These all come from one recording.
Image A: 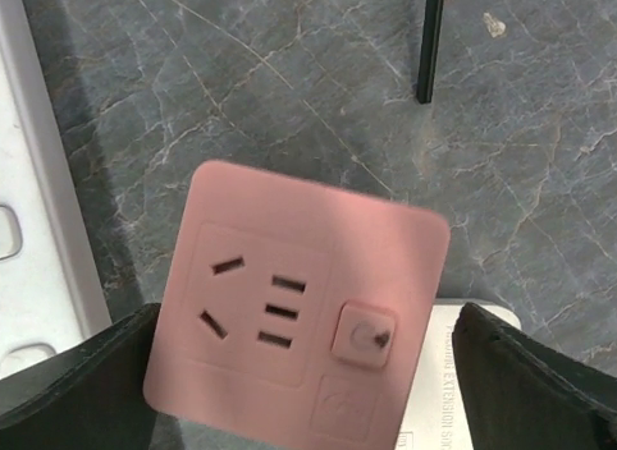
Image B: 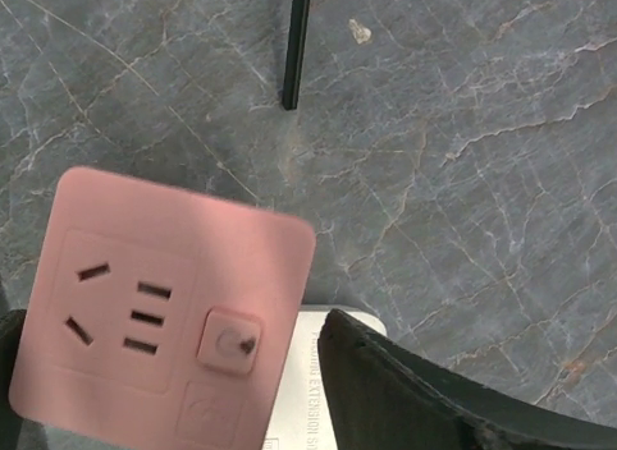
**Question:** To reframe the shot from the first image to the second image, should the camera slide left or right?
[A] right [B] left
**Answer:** A

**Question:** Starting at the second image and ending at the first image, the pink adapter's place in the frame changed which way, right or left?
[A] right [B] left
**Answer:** A

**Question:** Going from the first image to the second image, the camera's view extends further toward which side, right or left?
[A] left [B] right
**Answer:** B

